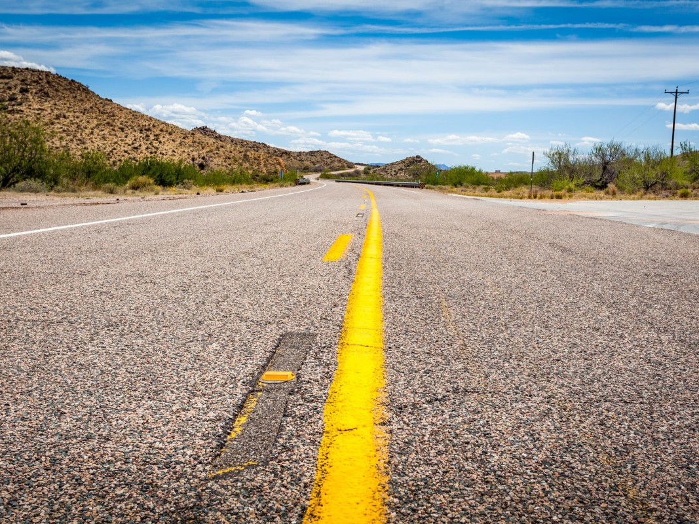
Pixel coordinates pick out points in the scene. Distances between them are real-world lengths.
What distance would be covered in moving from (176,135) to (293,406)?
218ft

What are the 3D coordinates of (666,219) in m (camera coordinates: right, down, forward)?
(6.92, -0.94, 11.68)

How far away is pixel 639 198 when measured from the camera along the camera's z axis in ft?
92.3

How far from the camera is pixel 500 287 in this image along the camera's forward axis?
12.8 feet

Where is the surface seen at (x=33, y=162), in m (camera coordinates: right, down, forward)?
(-11.04, -3.46, 18.46)

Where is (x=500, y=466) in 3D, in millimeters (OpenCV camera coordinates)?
(430, 585, 1524)

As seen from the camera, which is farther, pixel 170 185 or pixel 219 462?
pixel 170 185

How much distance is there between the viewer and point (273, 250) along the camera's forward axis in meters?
5.43

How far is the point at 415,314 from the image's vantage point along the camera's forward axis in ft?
10.1

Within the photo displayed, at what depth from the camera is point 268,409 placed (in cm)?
182

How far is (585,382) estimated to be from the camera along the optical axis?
83.8 inches

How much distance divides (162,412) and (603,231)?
8193 millimetres

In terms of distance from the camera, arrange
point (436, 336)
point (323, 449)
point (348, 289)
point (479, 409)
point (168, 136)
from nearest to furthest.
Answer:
point (323, 449) < point (479, 409) < point (436, 336) < point (348, 289) < point (168, 136)

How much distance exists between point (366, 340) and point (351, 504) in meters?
1.24

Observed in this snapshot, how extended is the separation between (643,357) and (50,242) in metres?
5.58

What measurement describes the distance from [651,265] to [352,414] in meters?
4.40

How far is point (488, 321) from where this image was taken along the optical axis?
299 centimetres

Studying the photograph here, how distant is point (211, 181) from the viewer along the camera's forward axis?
101 feet

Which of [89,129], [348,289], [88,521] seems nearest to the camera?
[88,521]

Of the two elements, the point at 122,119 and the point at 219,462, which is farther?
the point at 122,119

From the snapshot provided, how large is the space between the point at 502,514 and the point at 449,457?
0.83 ft

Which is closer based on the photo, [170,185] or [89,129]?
[170,185]

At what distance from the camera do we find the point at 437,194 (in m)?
30.6
